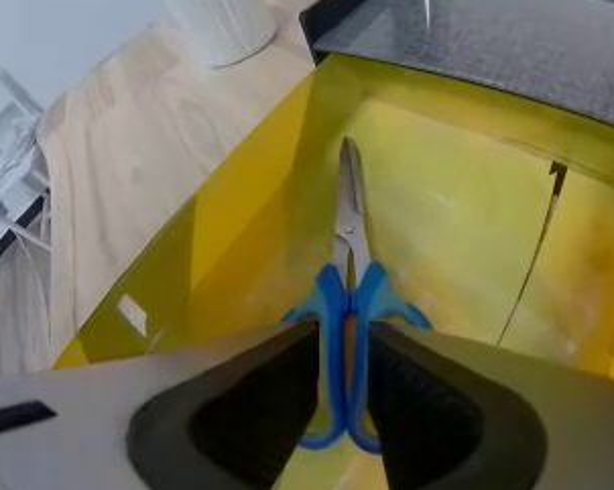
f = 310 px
camera range to the open yellow container at x=501, y=202: 0.132 metres.
sensor-to-point at x=405, y=47 distance: 0.118 metres.
